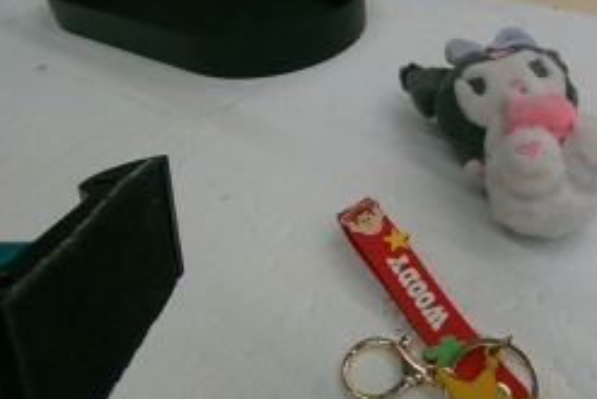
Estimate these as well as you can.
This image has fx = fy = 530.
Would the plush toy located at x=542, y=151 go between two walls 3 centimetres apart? no
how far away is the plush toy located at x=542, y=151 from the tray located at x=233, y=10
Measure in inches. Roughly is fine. 12 inches
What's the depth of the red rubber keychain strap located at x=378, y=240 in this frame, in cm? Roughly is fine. 21 centimetres
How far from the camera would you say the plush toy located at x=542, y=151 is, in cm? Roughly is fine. 19 centimetres
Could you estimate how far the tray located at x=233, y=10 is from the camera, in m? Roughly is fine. 0.43 metres
